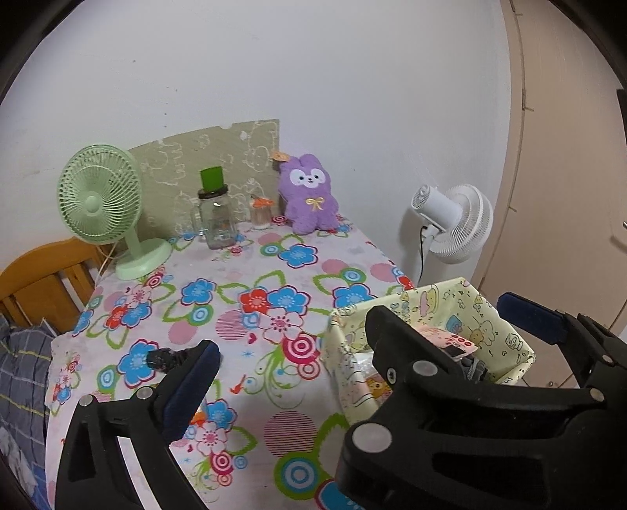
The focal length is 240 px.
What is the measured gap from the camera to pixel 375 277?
441mm

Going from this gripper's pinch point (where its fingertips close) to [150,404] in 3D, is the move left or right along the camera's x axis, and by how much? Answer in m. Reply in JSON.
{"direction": "left", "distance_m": 0.058}

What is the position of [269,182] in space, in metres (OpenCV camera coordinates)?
(-0.130, -0.254, 0.628)

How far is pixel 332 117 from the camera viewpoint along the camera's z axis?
57.2 centimetres

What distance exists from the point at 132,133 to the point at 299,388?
0.689 metres

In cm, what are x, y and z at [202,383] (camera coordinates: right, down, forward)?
(-5.0, 4.8, 8.9)

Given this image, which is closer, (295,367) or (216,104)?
(295,367)

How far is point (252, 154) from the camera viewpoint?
22.35 inches

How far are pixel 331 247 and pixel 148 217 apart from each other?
0.517m

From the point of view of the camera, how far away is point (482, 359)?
23.8 cm

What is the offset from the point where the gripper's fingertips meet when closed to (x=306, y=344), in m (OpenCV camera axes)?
(-0.013, 0.061, 0.191)

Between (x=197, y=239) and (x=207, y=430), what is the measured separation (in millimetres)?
492

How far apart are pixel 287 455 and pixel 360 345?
0.499ft

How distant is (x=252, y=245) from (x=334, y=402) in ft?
1.309

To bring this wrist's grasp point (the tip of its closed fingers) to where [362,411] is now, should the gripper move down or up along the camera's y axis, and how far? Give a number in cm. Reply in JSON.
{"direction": "down", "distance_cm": 7.2}

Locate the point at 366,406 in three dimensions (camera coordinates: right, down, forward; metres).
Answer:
(0.037, 0.099, 0.159)

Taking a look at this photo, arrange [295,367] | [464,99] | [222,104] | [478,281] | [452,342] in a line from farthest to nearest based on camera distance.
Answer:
[478,281]
[464,99]
[222,104]
[295,367]
[452,342]

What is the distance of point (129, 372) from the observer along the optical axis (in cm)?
25.9

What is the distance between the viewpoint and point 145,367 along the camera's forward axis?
0.271 meters

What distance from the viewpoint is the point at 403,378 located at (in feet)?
0.204

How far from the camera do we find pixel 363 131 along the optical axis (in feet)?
2.030

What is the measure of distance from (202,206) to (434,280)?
112.5 cm

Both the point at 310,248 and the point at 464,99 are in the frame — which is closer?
the point at 310,248

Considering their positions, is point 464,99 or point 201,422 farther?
point 464,99

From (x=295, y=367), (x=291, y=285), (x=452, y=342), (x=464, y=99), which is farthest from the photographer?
(x=464, y=99)

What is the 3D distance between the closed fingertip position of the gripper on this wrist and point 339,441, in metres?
0.167

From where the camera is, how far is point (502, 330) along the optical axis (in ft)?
0.695
